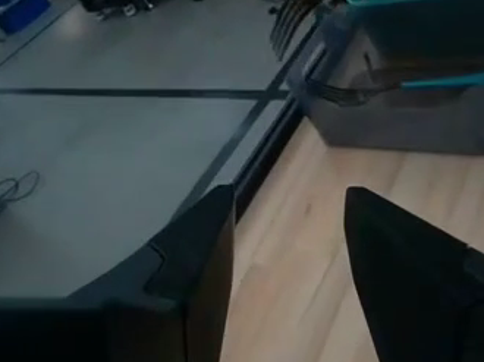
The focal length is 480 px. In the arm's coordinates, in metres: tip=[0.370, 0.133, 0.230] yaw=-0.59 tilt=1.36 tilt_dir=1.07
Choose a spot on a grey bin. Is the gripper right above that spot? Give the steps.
Grey bin: pixel (459, 44)
Spot straight below the gripper: below the picture
Gap right in the picture ≈ 0.135 m
Gap up in the picture ≈ 0.361 m
Picture right, in the arm's axes = (cos(yaw), sin(yaw)) = (cos(-0.59), sin(-0.59)) = (0.831, -0.556)
Picture up, in the arm's axes = (-sin(yaw), cos(yaw)) = (0.556, 0.831)
Move = gap right * picture right + gap up * picture up = 0.135 * (0.831, -0.556) + 0.361 * (0.556, 0.831) = (0.313, 0.225) m
Target = tip + move = (0.370, 0.133) + (0.313, 0.225) = (0.683, 0.358) m
Length of the move = sqrt(0.313^2 + 0.225^2) = 0.385 m
Lined up (within 0.02 m)? 0.385 >= 0.02, so no
